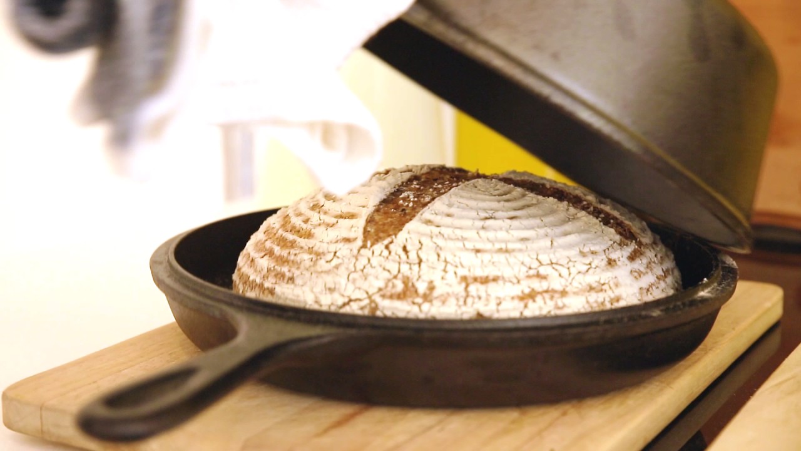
spatial distance the skillet rim at x=611, y=317 to the round sourdough loaf at x=457, y=248: 88 mm
the skillet rim at x=611, y=317 max extent: 261 mm
further back: the cast iron skillet at x=395, y=340 or the skillet handle at x=188, y=386: the cast iron skillet
length estimate for the round sourdough loaf at x=457, y=248: 215 mm
the round sourdough loaf at x=457, y=248 z-depth: 557 mm
